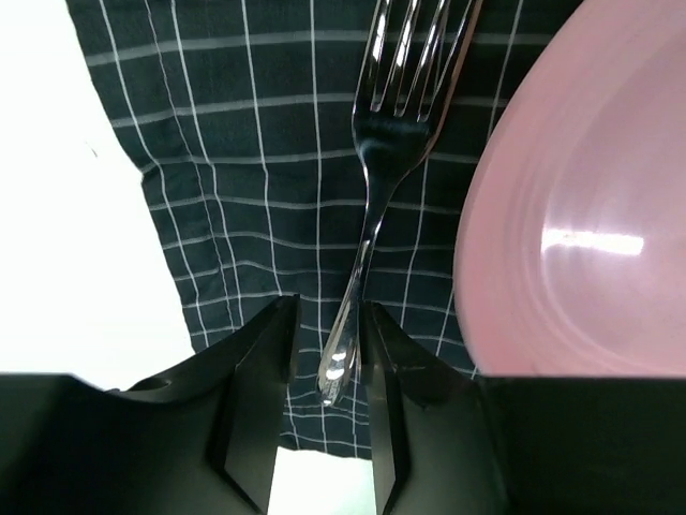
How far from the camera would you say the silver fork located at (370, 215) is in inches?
about 5.4 in
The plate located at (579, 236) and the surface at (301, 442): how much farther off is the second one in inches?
about 4.1 in
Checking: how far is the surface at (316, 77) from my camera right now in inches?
about 4.4 in
